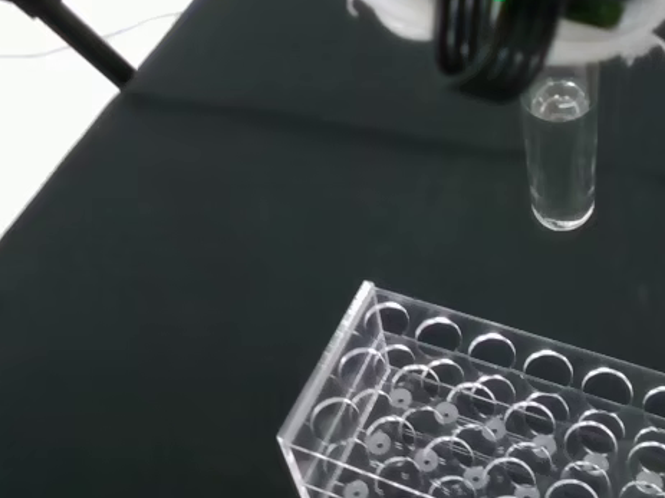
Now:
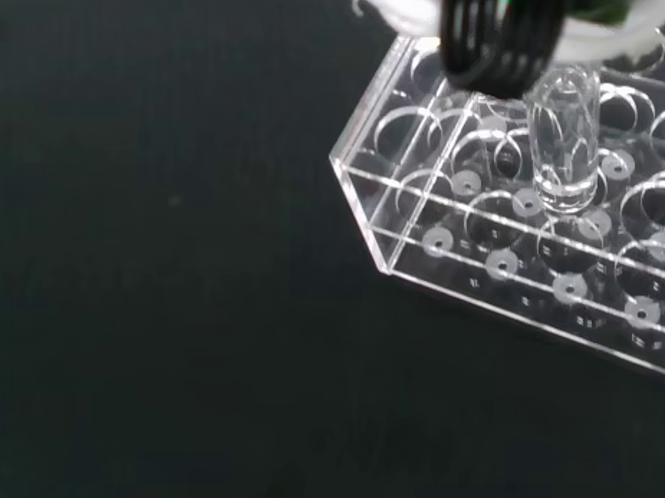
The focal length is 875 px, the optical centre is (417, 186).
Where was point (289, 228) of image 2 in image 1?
[238, 481]
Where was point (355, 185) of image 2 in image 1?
[294, 455]
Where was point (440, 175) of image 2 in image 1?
[358, 442]
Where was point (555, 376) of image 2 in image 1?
out of view
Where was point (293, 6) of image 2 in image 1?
[250, 293]
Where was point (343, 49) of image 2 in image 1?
[288, 330]
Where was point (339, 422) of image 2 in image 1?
out of view
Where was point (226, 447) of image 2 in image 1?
out of view
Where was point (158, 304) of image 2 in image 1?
out of view
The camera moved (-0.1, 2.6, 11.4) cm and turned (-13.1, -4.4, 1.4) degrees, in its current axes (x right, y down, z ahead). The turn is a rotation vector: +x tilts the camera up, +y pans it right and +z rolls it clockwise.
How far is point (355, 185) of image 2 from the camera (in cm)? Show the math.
In image 1: (294, 455)
Lens distortion: small
Without the rotation = (294, 455) rotated by (13.1, 4.4, -1.4) degrees = (370, 248)
Shift in y = 248 - 185 = 63 px
Pixels from centre = 248 - 186 = 62 px
Depth = (focal length × move down - pixels from centre × move ahead) / shift = (875 × 2.6 - 62 × 11.4) / 63 = (2275 - 706.8) / 63 = 1568.2 / 63 = 24.9 cm
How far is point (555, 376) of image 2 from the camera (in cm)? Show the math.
In image 1: out of view, so can't triangulate
Estimated depth ≈ 27.7 cm
